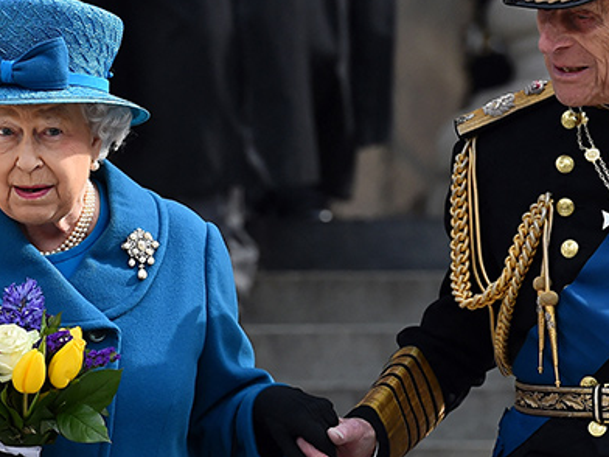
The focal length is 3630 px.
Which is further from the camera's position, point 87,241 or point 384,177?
point 384,177

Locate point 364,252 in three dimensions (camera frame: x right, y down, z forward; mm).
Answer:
(253, 102, 15373)

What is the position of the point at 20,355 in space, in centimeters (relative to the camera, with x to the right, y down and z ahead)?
(-48, 21, 610)

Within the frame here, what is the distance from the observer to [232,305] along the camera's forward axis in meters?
6.96

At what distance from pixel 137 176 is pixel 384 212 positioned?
26.3 feet

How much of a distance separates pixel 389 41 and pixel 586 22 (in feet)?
31.0

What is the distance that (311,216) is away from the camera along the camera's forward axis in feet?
52.9

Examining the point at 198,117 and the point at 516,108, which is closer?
the point at 516,108

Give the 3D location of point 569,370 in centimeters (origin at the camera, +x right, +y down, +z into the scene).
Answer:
(49, 26, 671)

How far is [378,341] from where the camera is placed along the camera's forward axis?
42.0 ft

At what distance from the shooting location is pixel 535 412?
6.85 meters

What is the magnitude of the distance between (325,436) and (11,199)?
76cm

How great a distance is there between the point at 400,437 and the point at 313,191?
8.96 m

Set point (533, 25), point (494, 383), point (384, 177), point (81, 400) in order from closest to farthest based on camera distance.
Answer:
1. point (81, 400)
2. point (494, 383)
3. point (533, 25)
4. point (384, 177)

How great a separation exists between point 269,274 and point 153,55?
0.98 meters

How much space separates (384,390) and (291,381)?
551 cm

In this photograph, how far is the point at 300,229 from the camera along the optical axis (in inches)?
603

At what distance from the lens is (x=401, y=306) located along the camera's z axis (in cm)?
1363

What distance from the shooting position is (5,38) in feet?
21.3

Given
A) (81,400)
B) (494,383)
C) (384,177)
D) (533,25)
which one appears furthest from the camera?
(384,177)

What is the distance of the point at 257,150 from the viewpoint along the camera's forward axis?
14800 mm

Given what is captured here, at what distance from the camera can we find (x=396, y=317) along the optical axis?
44.7 feet

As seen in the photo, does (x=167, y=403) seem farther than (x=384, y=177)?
No
